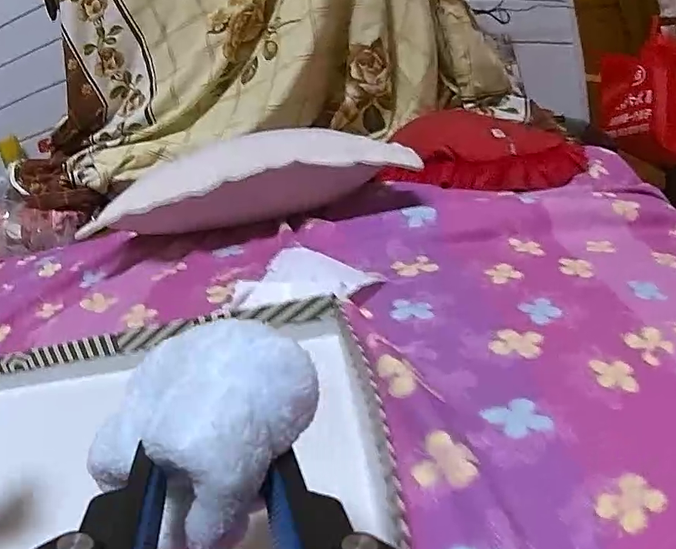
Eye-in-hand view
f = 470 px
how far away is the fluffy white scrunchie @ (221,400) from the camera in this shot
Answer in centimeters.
11.0 centimeters or so.
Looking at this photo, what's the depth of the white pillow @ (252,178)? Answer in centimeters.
It's about 53.5 centimeters away.
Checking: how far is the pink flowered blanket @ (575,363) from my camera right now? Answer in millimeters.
The depth is 305 millimeters.
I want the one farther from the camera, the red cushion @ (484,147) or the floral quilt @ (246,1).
It would be the floral quilt.
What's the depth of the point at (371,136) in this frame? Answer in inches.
The camera is 38.8 inches from the point at (371,136).
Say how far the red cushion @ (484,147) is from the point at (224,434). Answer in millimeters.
That's roughly 645 millimeters.
